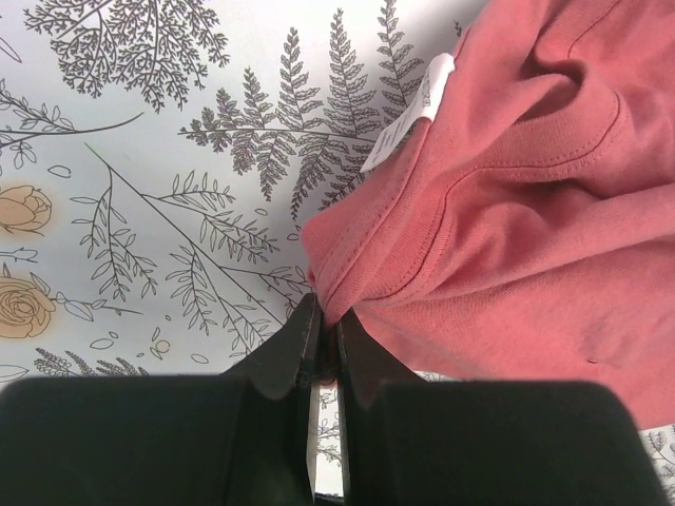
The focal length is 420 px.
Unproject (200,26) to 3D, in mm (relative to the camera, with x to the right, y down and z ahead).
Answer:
(-43, -77, 137)

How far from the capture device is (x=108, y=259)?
157mm

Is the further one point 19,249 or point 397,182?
point 19,249

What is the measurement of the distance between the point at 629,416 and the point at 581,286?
148 millimetres

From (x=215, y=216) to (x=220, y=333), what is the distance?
0.052 m

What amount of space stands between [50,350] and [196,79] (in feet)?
0.396

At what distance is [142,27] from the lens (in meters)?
0.133

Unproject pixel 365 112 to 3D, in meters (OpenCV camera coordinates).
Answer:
(0.014, -0.056, 0.159)

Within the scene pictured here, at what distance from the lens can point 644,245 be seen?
16.4 centimetres

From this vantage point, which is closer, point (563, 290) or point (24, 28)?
point (24, 28)

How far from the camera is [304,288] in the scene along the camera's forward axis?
0.588 ft

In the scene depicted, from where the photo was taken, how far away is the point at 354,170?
0.166 meters

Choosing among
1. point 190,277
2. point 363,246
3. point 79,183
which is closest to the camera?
point 363,246

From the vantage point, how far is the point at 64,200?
5.76 inches

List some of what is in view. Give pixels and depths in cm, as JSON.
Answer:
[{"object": "shirt", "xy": [506, 231], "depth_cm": 15.2}]

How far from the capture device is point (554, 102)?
0.482 feet

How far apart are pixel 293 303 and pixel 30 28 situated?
0.131 metres

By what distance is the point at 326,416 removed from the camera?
0.679 ft
